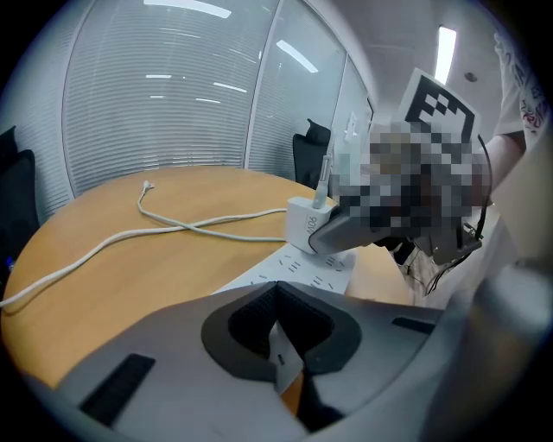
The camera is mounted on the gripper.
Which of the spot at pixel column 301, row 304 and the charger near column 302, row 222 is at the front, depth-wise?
The spot at pixel column 301, row 304 and the charger near column 302, row 222 differ in depth, and the closer of them is the spot at pixel column 301, row 304.
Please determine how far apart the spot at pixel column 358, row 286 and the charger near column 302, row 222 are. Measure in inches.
A straight line from the spot at pixel column 358, row 286 to the charger near column 302, row 222 would be 5.0 in long.
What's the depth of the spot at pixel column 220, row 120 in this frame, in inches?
In this image, the depth of the spot at pixel column 220, row 120 is roughly 24.1 in.
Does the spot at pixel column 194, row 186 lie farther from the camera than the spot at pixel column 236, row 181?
no
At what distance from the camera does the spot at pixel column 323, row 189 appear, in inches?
The distance from the camera to the spot at pixel column 323, row 189 comes out to 5.0 in.
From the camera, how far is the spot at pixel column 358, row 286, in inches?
In this image, the depth of the spot at pixel column 358, row 286 is roughly 6.1 in.
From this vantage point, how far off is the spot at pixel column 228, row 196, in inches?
As far as I can tell, the spot at pixel column 228, row 196 is 13.1 in from the camera.
